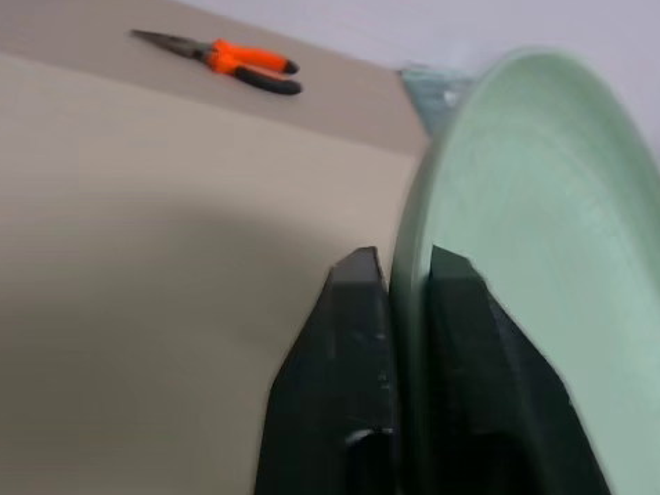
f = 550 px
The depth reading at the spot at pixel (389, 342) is 2.6 inches.
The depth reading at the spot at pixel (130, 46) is 18.8 inches.
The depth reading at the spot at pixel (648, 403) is 7.9 inches.
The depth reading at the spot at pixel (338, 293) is 2.9 inches.
